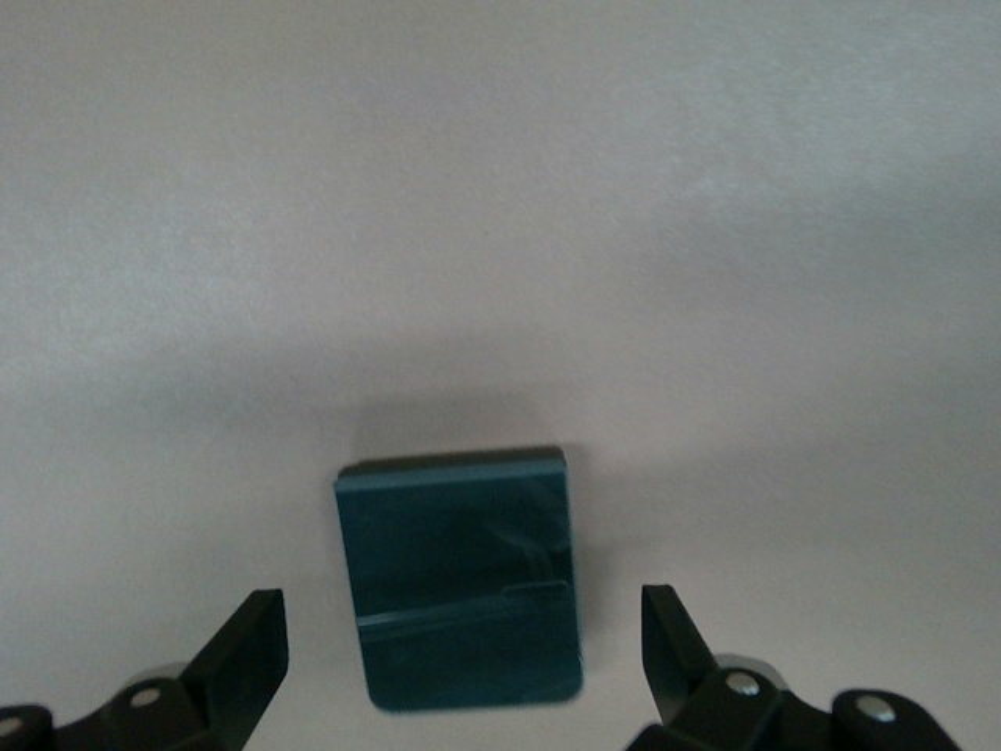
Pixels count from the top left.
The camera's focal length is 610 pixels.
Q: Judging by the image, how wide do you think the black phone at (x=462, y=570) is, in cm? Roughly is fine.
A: roughly 7 cm
